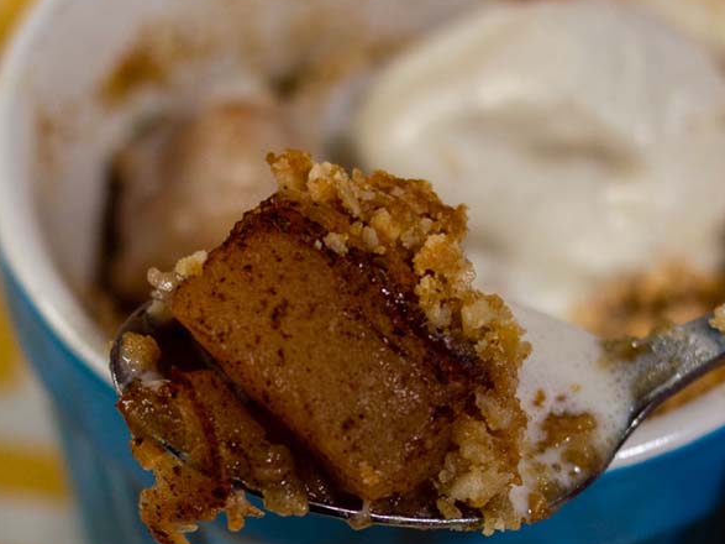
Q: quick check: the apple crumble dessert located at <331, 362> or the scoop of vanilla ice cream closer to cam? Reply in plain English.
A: That's the apple crumble dessert.
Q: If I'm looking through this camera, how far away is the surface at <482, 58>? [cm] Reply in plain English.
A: Maybe 27.8cm.
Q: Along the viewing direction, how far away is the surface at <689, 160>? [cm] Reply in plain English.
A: That's 27.3cm.
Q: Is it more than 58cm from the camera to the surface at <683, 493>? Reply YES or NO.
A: NO
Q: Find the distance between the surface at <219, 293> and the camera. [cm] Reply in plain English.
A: Somewhere near 21.1cm.
